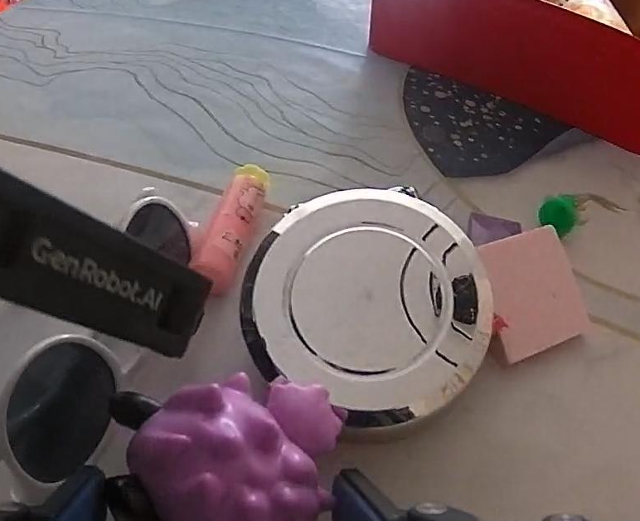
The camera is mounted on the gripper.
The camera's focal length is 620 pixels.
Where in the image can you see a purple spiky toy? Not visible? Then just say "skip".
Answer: 228,477
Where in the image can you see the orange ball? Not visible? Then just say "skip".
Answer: skip
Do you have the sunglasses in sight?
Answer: Yes.
